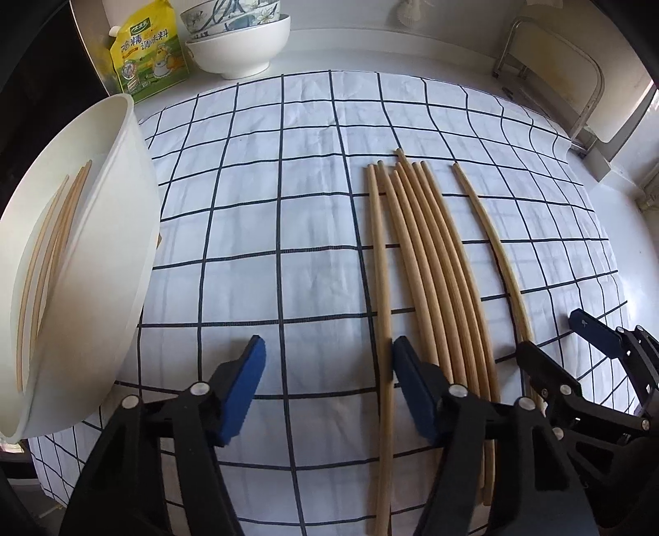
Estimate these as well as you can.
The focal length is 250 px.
Question: camera to the point at (275,441) distance pls
In millimeters, please. Roughly is fine. Leave out the unit.
Answer: 103

Question: Is the point at (141,315) less than 52 millimeters away from where the picture was taken?
Answer: No

Question: what depth is the point at (396,86) at
In millimeters, please. Roughly is fine. Leave out the unit.
Answer: 187

Question: Distance of the point at (195,165) from the lens, in millimeters? Roughly is fine. Leave out the unit.
Answer: 168

Question: depth from camera for the point at (372,361)
In millimeters, please. Roughly is fine. Leave out the unit.
Answer: 119

Question: How much distance lies between the point at (464,230) and the point at (141,315), point to point, in millimeters? Roughly is fine. Leave out the unit.
Answer: 217

Question: How far is the point at (464,230) from me, looking through this camera, in millimeters? Roughly is fine. Leave out the unit.
Answer: 148

